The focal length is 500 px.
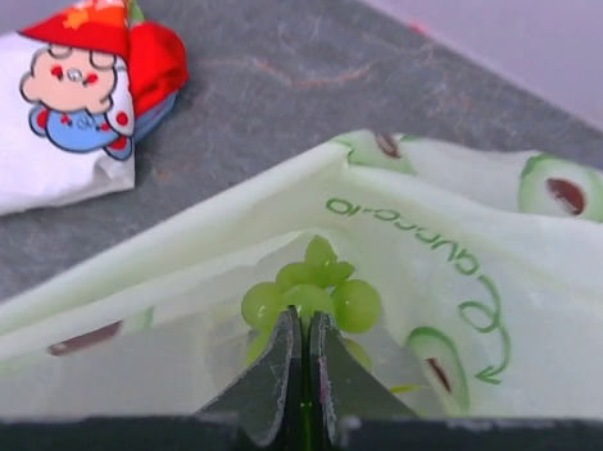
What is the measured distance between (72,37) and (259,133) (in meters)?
0.20

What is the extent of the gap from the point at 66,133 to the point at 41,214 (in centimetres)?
8.9

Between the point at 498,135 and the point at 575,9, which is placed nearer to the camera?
the point at 575,9

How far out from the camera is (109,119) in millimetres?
462

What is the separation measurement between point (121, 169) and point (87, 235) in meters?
0.07

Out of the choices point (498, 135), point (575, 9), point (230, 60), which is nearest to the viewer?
point (575, 9)

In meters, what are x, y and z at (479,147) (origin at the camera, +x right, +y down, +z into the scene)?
(0.153, -0.066, 0.430)

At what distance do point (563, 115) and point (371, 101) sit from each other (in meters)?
0.17

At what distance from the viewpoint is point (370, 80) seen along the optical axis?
47.9 cm

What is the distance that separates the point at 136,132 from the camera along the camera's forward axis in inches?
19.37

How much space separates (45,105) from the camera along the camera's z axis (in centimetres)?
47.6

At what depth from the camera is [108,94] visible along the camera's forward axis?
47.0cm

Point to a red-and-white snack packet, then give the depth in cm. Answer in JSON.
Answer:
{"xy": [62, 100], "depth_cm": 47.4}

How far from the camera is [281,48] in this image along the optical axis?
1.694 feet

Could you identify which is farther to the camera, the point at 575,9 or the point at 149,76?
the point at 149,76

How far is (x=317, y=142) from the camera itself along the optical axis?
1.521ft

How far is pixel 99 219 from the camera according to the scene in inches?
18.83

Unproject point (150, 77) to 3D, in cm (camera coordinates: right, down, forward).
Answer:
(-14.0, -13.7, 47.7)
